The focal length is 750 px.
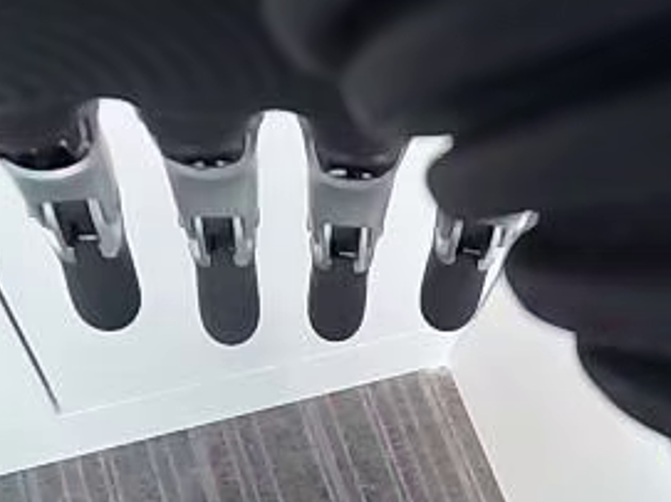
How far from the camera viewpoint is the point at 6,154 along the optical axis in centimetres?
12.1

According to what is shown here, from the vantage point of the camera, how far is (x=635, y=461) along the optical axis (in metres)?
0.509

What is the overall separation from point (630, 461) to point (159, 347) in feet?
1.174

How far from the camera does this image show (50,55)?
3.27 inches

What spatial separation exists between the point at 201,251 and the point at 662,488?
435mm

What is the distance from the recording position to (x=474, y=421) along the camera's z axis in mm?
745

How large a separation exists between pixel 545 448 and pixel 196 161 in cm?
55.3

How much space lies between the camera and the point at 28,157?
0.122 meters

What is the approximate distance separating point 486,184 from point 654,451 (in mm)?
486

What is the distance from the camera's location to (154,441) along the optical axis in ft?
2.263

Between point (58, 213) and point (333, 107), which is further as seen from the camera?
point (58, 213)

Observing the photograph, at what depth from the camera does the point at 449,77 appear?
0.208 feet

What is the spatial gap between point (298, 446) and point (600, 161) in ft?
2.231

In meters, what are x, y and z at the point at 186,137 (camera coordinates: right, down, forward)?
(-0.024, -0.018, 0.128)

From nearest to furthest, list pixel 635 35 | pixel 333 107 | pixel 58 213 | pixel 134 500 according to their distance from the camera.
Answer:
1. pixel 635 35
2. pixel 333 107
3. pixel 58 213
4. pixel 134 500

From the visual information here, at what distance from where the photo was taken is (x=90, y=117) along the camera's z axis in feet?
0.383

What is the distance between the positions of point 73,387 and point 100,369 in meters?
0.029

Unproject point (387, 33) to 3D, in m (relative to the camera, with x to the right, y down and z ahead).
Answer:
(0.004, -0.017, 0.064)

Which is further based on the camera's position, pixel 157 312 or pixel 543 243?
pixel 157 312

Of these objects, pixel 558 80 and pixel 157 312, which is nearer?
pixel 558 80

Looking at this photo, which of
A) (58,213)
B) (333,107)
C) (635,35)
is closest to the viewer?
(635,35)

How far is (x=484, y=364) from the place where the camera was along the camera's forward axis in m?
0.709

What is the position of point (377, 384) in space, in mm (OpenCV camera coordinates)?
(42, 135, 755)
